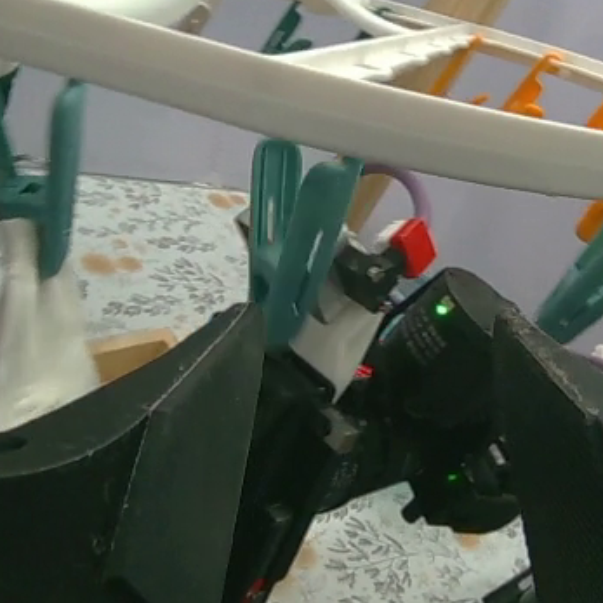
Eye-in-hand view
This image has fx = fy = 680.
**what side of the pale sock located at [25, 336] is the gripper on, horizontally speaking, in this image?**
right

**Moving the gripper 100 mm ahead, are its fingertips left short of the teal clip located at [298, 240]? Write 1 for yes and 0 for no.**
0

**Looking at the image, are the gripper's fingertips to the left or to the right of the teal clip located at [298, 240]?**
right

